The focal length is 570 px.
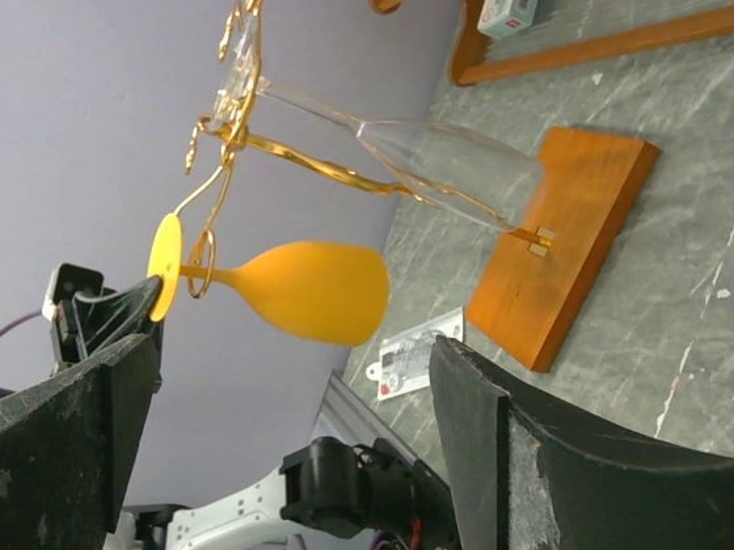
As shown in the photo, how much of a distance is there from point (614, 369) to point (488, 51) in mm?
459

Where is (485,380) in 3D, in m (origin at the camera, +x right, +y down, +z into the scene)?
(0.022, 0.019, 0.107)

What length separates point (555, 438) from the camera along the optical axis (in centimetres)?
8.0

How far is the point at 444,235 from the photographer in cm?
73.1

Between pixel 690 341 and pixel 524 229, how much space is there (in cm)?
18.8

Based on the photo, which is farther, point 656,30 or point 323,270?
point 656,30

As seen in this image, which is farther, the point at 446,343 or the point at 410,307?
the point at 410,307

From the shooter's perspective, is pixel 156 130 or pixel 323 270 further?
pixel 156 130

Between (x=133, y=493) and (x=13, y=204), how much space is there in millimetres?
448

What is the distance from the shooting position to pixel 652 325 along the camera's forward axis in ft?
1.462

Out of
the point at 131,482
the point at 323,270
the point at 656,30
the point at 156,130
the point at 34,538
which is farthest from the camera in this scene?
the point at 131,482

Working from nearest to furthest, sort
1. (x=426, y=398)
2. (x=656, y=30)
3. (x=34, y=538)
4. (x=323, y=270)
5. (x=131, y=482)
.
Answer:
(x=34, y=538) → (x=323, y=270) → (x=656, y=30) → (x=426, y=398) → (x=131, y=482)

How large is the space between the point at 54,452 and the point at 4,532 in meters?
0.016

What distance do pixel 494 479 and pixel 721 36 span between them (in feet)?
1.612

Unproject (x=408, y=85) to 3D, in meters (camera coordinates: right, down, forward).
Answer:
(0.059, -0.279, 0.847)

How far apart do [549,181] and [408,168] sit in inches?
8.75

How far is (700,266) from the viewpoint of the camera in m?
0.424

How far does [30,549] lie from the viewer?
8.0 centimetres

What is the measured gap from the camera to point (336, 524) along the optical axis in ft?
1.808

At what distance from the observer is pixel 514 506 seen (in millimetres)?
89

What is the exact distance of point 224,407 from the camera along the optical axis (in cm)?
84.3

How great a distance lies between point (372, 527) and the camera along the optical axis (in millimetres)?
584

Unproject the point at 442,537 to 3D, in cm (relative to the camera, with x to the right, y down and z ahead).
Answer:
(7.3, 26.0, 56.8)
